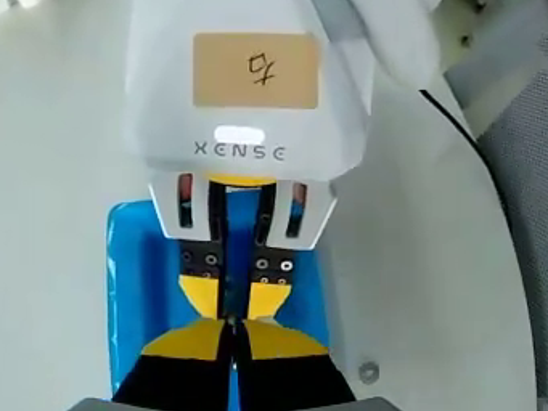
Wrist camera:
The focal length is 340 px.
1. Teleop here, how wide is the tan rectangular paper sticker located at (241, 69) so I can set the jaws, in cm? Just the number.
1.5
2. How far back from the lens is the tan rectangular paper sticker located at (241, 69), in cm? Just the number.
6.6
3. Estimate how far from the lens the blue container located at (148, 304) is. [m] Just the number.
0.217
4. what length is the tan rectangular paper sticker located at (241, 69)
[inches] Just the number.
1.0
